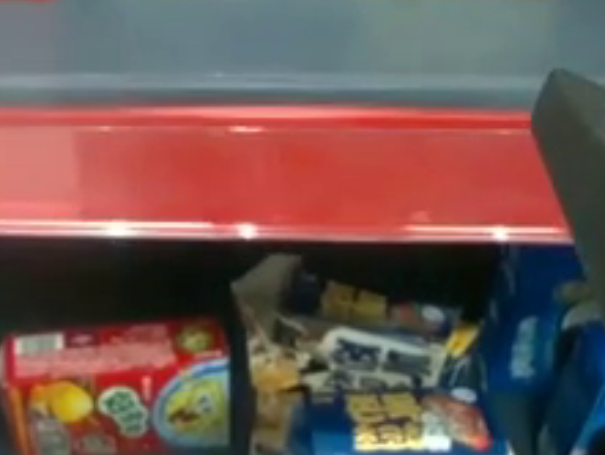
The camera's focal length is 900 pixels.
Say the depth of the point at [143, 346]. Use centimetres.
61.5 centimetres.
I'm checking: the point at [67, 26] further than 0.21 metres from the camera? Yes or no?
Yes.
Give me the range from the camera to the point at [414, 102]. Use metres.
0.291 metres.
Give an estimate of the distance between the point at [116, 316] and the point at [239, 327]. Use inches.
3.4 inches.
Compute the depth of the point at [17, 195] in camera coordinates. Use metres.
0.278 metres.
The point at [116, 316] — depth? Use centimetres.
63.7 centimetres.
